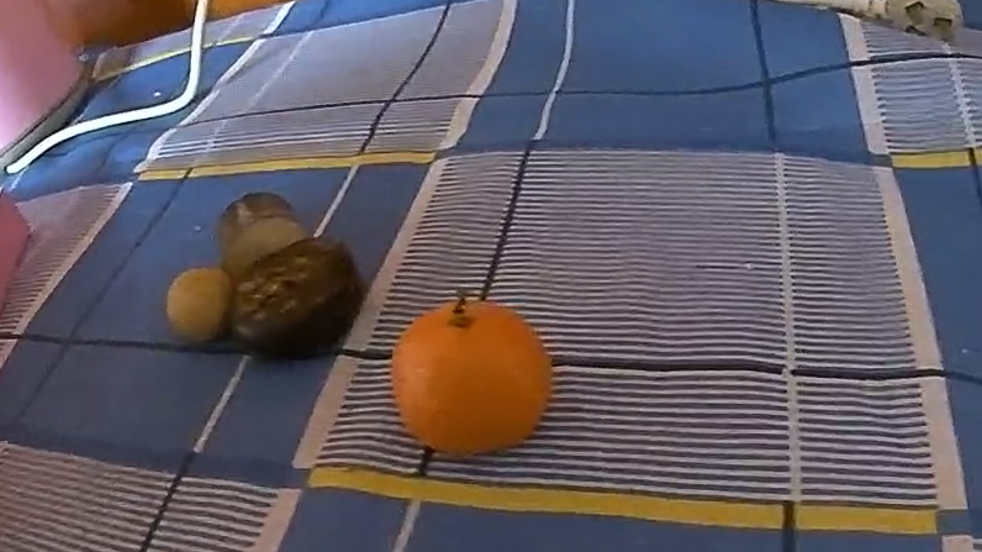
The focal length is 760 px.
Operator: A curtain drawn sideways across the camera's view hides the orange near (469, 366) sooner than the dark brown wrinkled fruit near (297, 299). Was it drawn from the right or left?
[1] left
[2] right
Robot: [2] right
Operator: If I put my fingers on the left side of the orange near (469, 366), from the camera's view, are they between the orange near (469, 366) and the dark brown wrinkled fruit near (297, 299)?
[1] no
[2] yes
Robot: [2] yes
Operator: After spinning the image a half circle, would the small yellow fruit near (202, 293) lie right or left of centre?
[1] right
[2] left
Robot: [1] right
